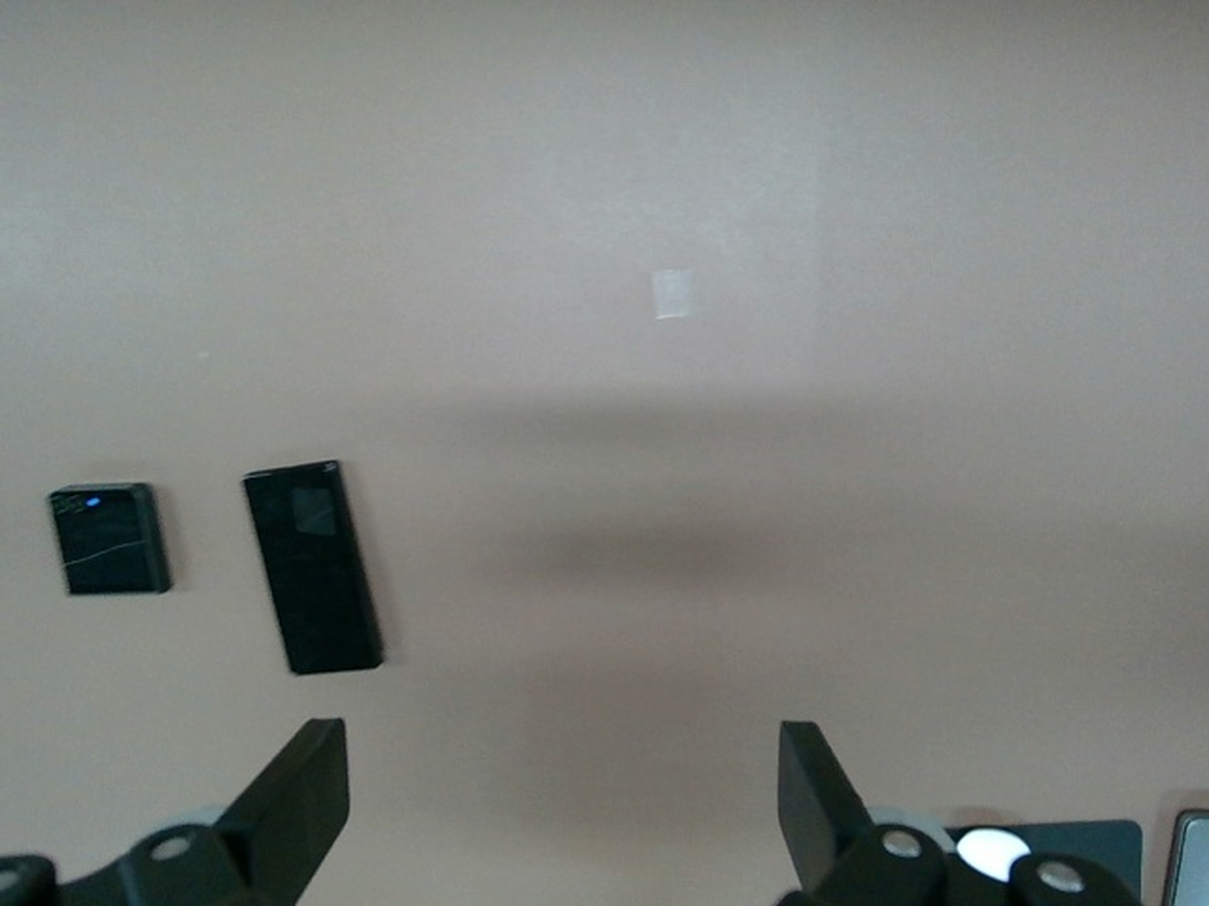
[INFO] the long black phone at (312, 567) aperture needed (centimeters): 7.3
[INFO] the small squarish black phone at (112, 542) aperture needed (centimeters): 7.7
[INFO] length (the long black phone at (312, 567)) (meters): 0.155
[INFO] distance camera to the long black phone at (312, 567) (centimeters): 52.4
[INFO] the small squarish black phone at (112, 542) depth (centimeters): 53.2
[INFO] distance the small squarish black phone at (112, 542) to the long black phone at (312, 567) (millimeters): 153
